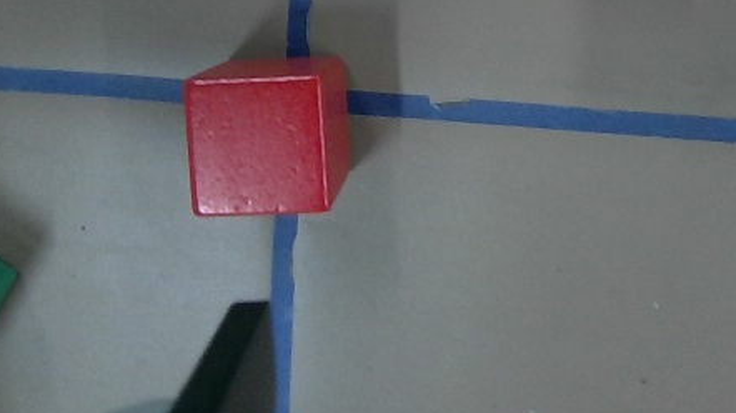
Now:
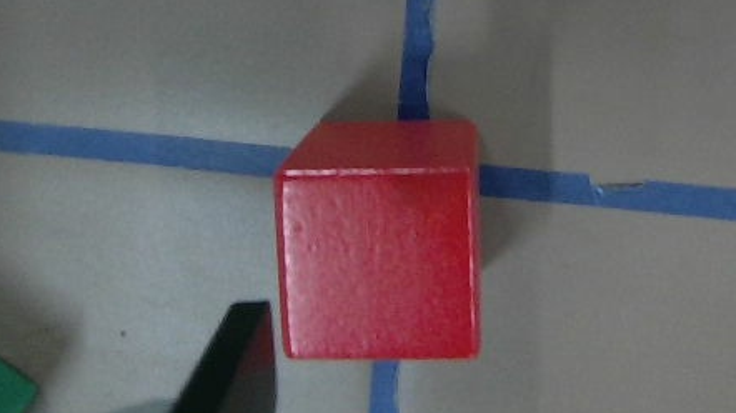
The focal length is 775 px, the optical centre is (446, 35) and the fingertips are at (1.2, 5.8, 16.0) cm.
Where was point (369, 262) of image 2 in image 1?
[252, 144]
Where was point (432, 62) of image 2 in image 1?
[310, 13]
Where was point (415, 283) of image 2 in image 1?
[284, 157]
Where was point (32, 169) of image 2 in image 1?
[13, 102]
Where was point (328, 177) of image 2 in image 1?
[222, 84]
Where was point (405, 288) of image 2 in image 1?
[277, 161]
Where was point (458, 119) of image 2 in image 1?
[330, 55]
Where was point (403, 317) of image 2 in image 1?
[277, 182]
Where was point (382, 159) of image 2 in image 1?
[262, 73]
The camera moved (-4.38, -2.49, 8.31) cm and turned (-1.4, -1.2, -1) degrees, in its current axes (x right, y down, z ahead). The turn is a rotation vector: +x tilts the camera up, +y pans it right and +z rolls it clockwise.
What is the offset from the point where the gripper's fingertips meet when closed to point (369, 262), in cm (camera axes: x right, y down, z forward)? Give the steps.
In image 1: (252, 144)
Lens distortion: small
Without the rotation = (252, 144) rotated by (1.4, 1.2, 1) degrees = (268, 121)
Parallax in y = 121 - 262 = -141 px
Pixels from centre = 121 - 35 = 86 px
Depth = (focal length * move down - pixels from centre * move ahead) / parallax = (775 * (-2.49) - 86 * 8.31) / (-141) = (-1929.75 - 714.66) / (-141) = -2644.41 / (-141) = 18.8 cm
Right of the camera = (x - centre x) * depth / focal length = (369 - 446) * 18.8 / 775 = -1.9 cm
Down from the camera = (y - centre y) * depth / focal length = (262 - 35) * 18.8 / 775 = 5.5 cm
Offset = (right, down, depth) - fingertips = (-1.9, 5.5, 18.8) - (1.2, 5.8, 16.0) = (-3.1, -0.3, 2.8) cm
Between the fingers? no
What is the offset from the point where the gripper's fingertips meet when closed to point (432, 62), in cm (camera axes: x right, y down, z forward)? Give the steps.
In image 1: (310, 13)
Lens distortion: small
Without the rotation = (310, 13) rotated by (1.4, 1.2, 1) degrees = (327, -8)
Parallax in x = 327 - 432 = -105 px
Pixels from centre = 327 - 446 = -119 px
Depth = (focal length * move right - pixels from centre * move ahead) / parallax = (775 * (-4.38) - (-119) * 8.31) / (-105) = (-3394.5 - (-988.89)) / (-105) = -2405.61 / (-105) = 22.9 cm
Right of the camera = (x - centre x) * depth / focal length = (432 - 446) * 22.9 / 775 = -0.4 cm
Down from the camera = (y - centre y) * depth / focal length = (62 - 35) * 22.9 / 775 = 0.8 cm
Offset = (right, down, depth) - fingertips = (-0.4, 0.8, 22.9) - (1.2, 5.8, 16.0) = (-1.6, -5.0, 6.9) cm
Between the fingers? no
